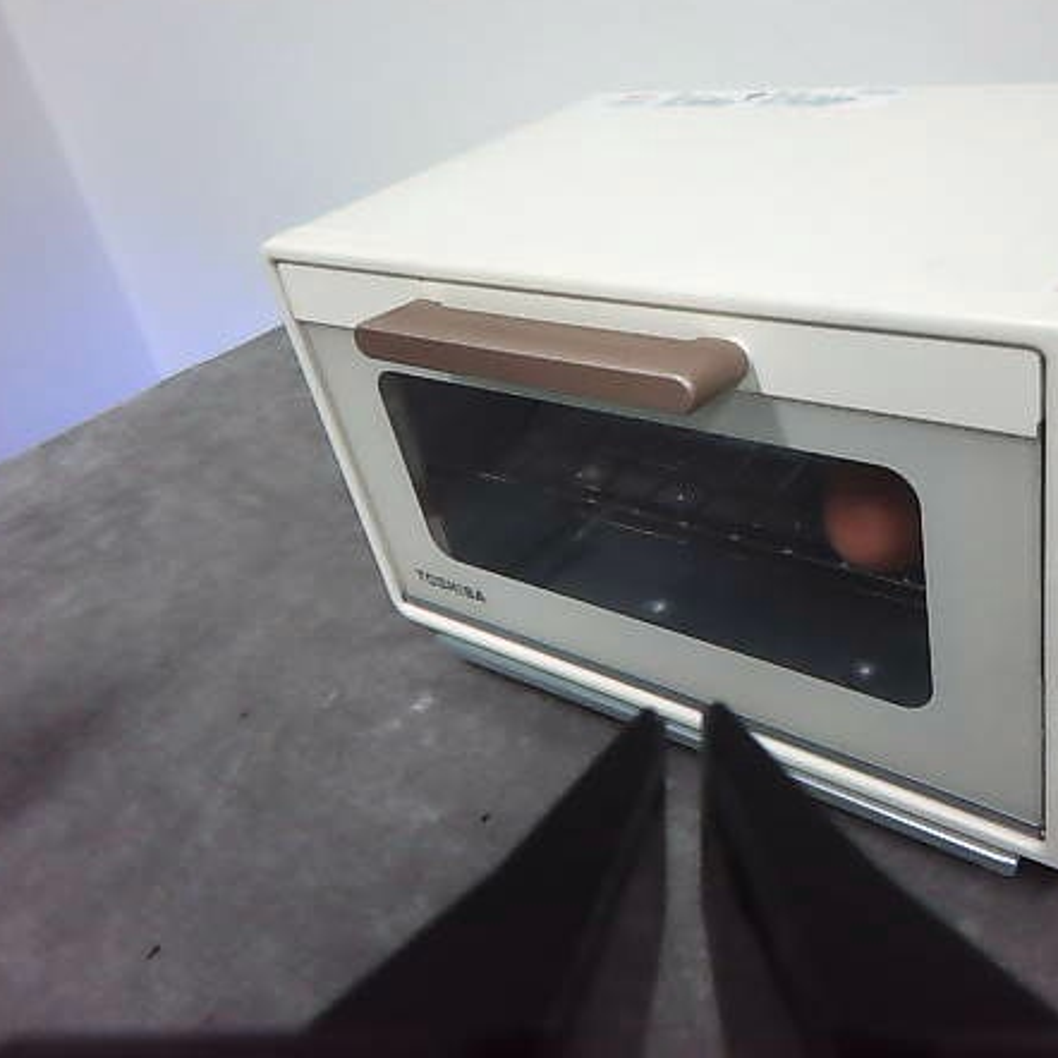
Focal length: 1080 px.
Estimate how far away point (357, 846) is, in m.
0.415
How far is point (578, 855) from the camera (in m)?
0.087
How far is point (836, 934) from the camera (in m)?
0.075
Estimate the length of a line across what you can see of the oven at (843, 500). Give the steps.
Physical size ≈ 27.7 cm
Endpoints: (843, 92), (843, 803)
Apparent size = 803 − 92 = 711 px
